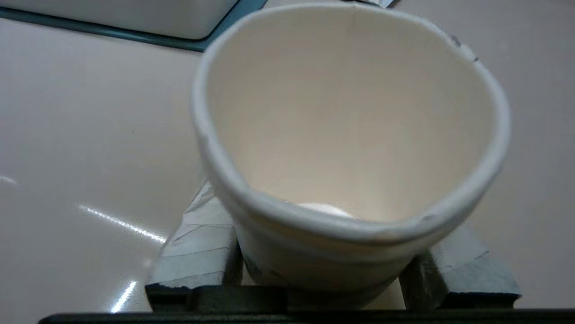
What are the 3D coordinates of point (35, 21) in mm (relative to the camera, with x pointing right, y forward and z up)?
(-225, 258, 125)

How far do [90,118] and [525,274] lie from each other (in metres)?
0.252

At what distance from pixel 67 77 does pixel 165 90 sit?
0.255 feet

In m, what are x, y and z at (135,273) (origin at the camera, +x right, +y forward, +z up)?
(-0.067, 0.127, -0.048)

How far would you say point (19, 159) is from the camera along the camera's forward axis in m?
0.166

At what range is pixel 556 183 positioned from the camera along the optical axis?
15.7 centimetres

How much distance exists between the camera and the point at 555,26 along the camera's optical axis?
258mm

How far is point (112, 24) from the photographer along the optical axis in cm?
24.1

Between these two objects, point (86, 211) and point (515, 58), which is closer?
point (86, 211)

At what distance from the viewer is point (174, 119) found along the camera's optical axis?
186 mm

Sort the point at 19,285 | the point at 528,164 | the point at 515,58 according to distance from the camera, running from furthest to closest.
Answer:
the point at 515,58 → the point at 528,164 → the point at 19,285

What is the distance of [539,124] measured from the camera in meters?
0.184

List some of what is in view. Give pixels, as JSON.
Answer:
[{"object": "cup", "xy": [350, 135]}]

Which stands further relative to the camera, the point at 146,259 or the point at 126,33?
the point at 126,33

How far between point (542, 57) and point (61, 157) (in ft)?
1.142

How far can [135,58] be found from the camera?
0.227 meters

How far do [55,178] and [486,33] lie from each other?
1.110ft

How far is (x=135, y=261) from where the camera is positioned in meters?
0.130
